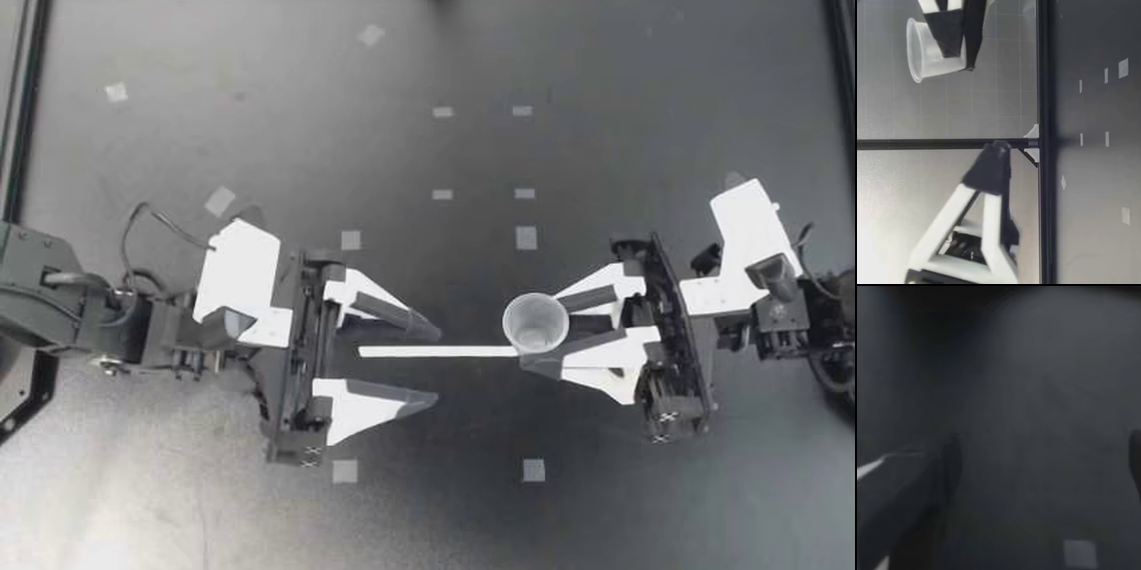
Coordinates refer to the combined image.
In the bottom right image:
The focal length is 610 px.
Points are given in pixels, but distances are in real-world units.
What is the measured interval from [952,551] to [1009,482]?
5.9 cm

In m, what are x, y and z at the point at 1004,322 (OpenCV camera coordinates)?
(0.004, -0.083, 0.478)

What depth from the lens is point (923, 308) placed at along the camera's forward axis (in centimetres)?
47.4

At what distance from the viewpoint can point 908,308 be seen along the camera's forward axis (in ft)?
1.54

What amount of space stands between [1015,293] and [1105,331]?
83 millimetres

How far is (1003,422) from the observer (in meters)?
0.40

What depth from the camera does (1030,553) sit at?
0.33m

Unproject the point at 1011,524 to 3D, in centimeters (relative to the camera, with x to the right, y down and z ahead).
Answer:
(0.7, 5.5, 34.5)

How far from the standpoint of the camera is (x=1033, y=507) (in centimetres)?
35.5

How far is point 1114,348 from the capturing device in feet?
1.57

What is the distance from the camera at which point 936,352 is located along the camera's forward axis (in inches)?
17.30

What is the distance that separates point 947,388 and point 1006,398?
0.04m

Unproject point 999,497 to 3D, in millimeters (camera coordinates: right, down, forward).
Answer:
(0, 41, 357)

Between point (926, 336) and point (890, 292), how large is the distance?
0.06 m

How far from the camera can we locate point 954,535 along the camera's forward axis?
1.099 ft

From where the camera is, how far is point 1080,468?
382mm

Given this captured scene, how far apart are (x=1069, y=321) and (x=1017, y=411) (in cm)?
12.4

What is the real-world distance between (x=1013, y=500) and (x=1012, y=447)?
4.2cm
